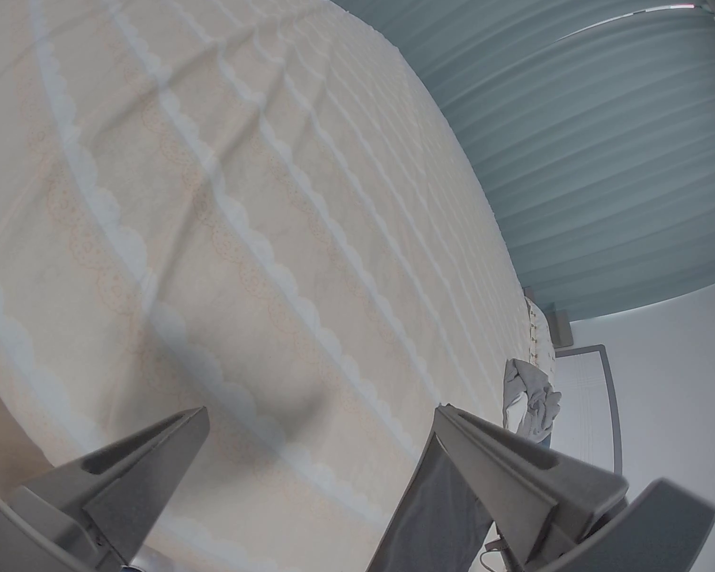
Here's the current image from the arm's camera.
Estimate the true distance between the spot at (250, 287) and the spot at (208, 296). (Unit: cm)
2.7
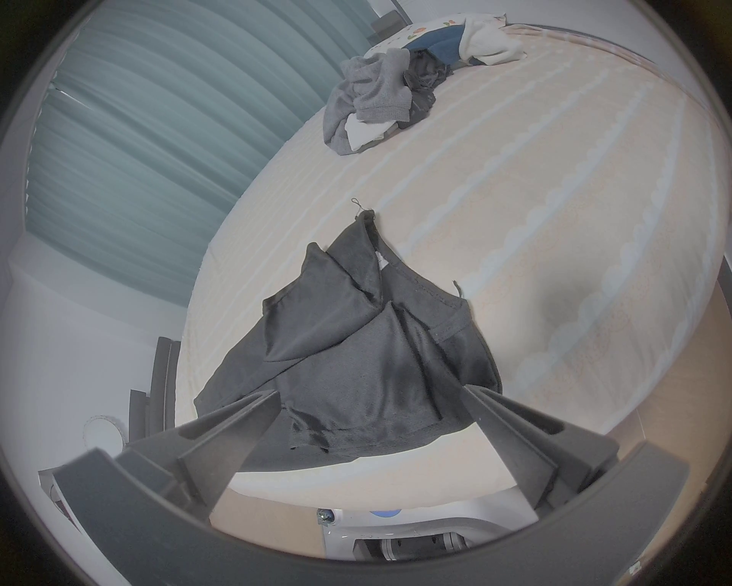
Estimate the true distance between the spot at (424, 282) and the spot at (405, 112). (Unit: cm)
28.5
